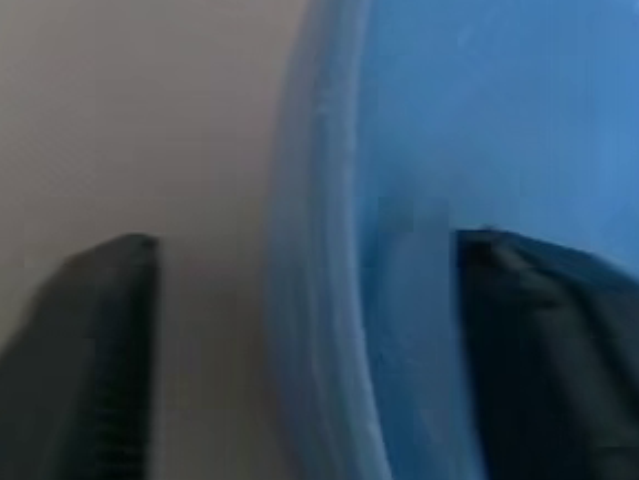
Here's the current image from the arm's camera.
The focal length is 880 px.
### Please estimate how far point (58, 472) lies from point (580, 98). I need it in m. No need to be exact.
0.09 meters

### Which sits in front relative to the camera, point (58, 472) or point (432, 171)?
point (58, 472)

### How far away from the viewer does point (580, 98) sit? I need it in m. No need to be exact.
0.12 meters

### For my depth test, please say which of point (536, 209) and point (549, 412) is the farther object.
point (536, 209)

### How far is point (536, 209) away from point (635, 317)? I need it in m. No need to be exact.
0.05 meters

